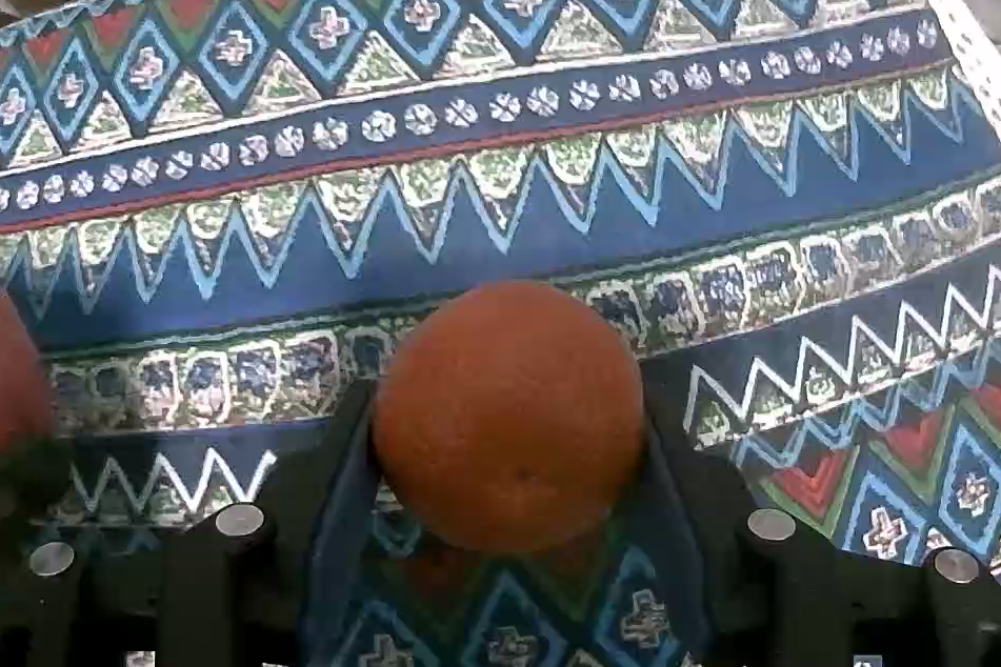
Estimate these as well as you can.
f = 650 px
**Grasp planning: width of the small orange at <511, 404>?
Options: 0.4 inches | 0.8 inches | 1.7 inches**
1.7 inches

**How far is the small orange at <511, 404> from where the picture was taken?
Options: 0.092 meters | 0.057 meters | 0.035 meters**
0.092 meters

